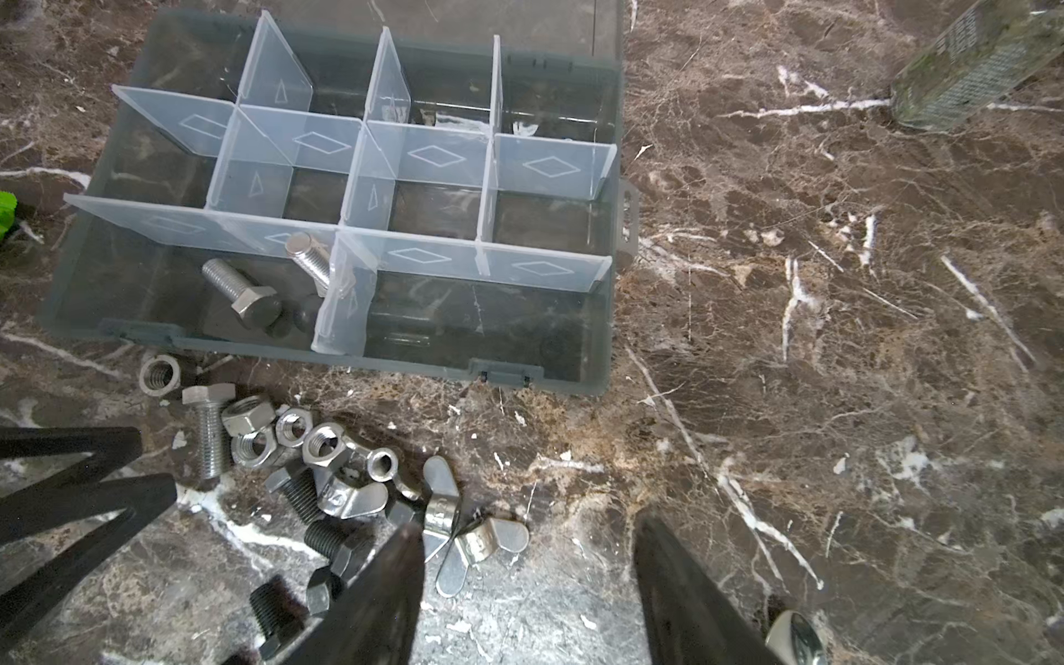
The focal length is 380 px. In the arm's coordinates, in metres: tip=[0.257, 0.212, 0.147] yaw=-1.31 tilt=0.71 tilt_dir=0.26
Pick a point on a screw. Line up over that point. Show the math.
Screw: pixel (256, 303)
Where the gripper would land: (528, 475)
Gap right in the picture: about -0.163 m
Gap up in the picture: about 0.095 m
Picture right, in the arm's axes = (cos(yaw), sin(yaw)) = (cos(-1.31), sin(-1.31)) = (0.258, -0.966)
Picture up, in the arm's axes = (-sin(yaw), cos(yaw)) = (0.966, 0.258)
Move = gap right * picture right + gap up * picture up = -0.163 * (0.258, -0.966) + 0.095 * (0.966, 0.258) = (0.050, 0.182) m
New position = tip + move = (0.257, 0.212) + (0.050, 0.182) = (0.307, 0.394) m
Length of the move = sqrt(0.050^2 + 0.182^2) = 0.189 m
Already lined up (within 0.02 m)? 0.189 >= 0.02, so no
